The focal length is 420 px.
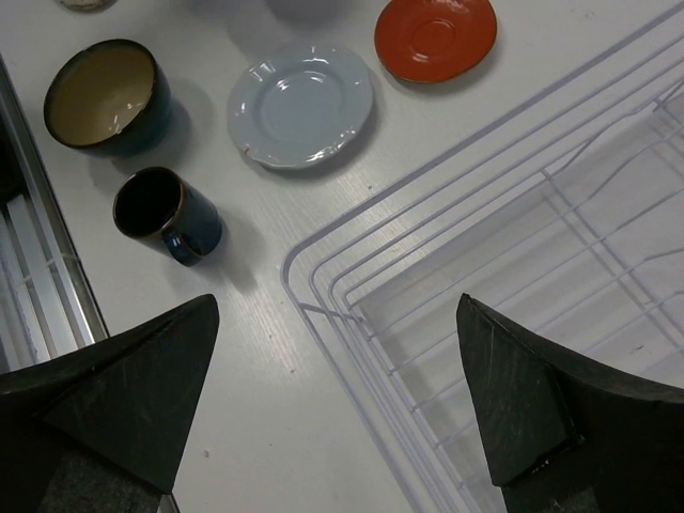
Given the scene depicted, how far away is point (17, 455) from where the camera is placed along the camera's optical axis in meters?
0.062

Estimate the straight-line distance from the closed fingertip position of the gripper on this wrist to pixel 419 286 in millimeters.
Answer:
215

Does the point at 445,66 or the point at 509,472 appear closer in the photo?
the point at 509,472

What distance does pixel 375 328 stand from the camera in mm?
353

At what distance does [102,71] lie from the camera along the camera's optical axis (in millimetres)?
432

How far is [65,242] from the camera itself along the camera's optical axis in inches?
17.40

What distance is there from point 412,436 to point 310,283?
140 millimetres

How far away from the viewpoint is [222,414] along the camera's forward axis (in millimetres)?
356

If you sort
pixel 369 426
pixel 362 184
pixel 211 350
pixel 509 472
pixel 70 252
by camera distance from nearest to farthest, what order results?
pixel 509 472 < pixel 211 350 < pixel 369 426 < pixel 362 184 < pixel 70 252

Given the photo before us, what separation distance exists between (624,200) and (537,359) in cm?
32.1

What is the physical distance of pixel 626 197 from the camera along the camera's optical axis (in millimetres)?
342

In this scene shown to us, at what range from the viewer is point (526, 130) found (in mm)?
376

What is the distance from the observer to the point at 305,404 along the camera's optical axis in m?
0.346

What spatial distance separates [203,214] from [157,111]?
12.2 cm

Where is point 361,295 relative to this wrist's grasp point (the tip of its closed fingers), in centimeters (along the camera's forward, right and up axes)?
(21.3, 1.5, -1.7)

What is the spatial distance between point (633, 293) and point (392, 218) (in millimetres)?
198

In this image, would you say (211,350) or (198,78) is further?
(198,78)

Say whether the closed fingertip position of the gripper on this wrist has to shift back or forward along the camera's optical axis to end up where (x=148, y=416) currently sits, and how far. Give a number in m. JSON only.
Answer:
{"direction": "back", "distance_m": 0.049}

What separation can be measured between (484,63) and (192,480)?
0.459 m

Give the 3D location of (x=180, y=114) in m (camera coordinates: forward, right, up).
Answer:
(0.460, -0.188, 0.154)

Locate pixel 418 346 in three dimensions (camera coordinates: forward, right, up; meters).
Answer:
(0.341, 0.055, -0.075)

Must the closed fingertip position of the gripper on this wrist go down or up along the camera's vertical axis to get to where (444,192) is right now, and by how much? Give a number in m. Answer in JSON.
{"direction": "up", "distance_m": 0.074}

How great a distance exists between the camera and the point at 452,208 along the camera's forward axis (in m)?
0.369

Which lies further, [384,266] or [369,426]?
[384,266]

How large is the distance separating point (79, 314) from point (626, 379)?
46.0 cm

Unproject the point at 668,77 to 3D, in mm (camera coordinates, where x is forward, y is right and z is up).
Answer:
(365, 279, 156)

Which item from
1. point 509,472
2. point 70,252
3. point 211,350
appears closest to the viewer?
point 509,472
